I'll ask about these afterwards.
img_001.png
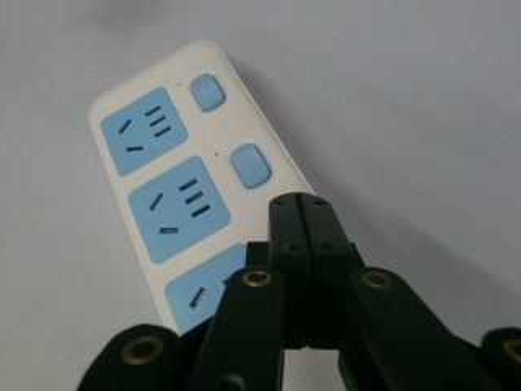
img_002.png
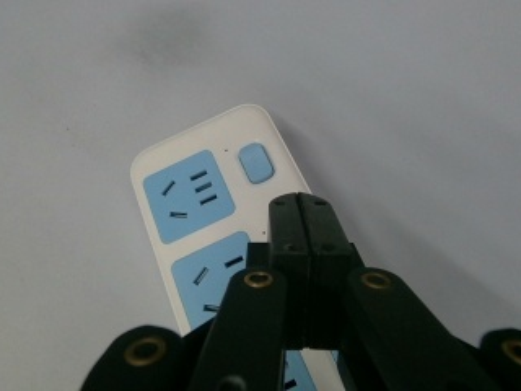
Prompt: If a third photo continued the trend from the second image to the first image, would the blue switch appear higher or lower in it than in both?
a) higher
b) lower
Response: a

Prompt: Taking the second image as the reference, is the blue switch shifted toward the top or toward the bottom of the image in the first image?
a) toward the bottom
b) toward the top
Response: b

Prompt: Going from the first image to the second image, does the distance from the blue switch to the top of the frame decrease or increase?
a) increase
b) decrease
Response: a

